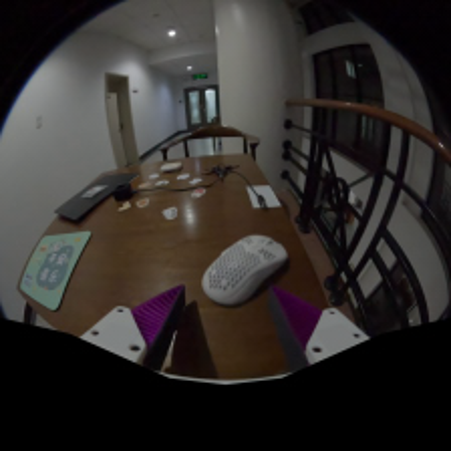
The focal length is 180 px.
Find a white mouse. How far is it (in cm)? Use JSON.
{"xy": [240, 270], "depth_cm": 19.4}
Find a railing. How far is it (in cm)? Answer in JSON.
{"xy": [343, 284], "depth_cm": 70.8}
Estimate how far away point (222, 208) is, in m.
0.360
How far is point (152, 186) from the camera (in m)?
0.473
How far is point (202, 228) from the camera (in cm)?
30.9
